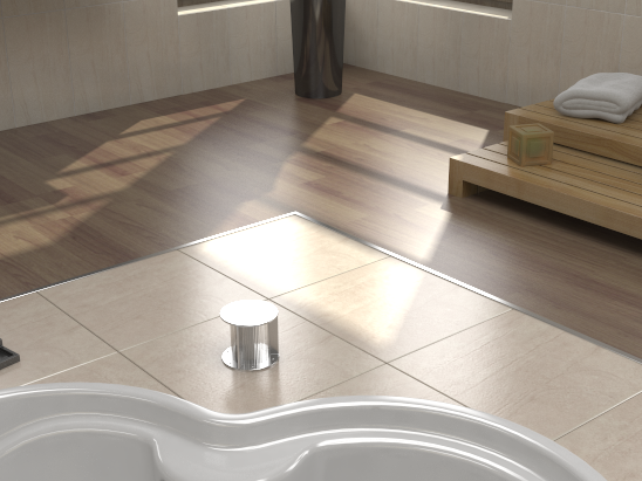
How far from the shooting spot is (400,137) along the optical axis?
4531 mm

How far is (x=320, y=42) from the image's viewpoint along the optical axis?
5039mm

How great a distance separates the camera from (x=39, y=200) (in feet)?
12.5

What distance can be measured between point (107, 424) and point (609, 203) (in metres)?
1.77

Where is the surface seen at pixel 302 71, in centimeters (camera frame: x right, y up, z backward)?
(-9, 83, -513)

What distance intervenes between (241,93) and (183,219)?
1.78 meters

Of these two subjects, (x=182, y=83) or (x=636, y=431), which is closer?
(x=636, y=431)

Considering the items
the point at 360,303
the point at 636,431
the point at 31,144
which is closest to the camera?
the point at 636,431

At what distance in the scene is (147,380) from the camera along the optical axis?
2594 millimetres

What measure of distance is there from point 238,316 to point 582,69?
262cm

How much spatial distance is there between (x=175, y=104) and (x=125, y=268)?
1.99 meters

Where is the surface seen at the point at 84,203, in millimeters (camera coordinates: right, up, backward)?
(-869, 138, -3794)

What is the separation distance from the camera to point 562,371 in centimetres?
264

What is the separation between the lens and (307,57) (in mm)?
5082

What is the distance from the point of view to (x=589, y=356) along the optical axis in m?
2.71

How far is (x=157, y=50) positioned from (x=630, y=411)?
3.32 meters

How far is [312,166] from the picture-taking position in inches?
164

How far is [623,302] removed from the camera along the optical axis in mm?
3004

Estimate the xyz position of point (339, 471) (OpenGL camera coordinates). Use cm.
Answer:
(4, -55, -246)

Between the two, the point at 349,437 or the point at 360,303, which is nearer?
the point at 349,437

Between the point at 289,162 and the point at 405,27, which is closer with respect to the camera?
the point at 289,162

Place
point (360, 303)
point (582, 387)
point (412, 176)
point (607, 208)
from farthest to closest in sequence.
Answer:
point (412, 176), point (607, 208), point (360, 303), point (582, 387)

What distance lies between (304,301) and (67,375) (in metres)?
0.73
